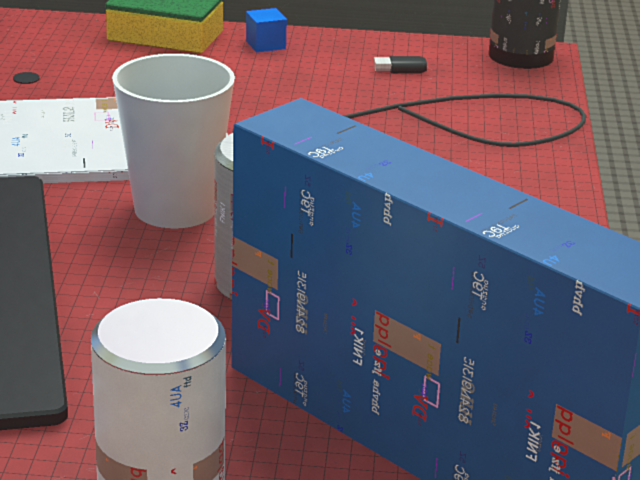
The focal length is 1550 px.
Depth estimate for the coin at (26, 78), please.
=> roughly 55.7 inches
What's the depth to the plug at (401, 64)?
=> roughly 57.2 inches
Can you tell how far the cup at (173, 134) is from the camera?
=> roughly 44.5 inches
Say the depth of the spot at pixel (85, 216).
=> roughly 47.0 inches
So how far away from us is the can at (159, 392) in this picture?
=> roughly 32.6 inches
Which of the spot at pixel (29, 149) or the spot at pixel (574, 345) is the shorter distance from the camera?
=> the spot at pixel (574, 345)
For this image, determine the depth of the spot at pixel (22, 148).
=> roughly 50.0 inches
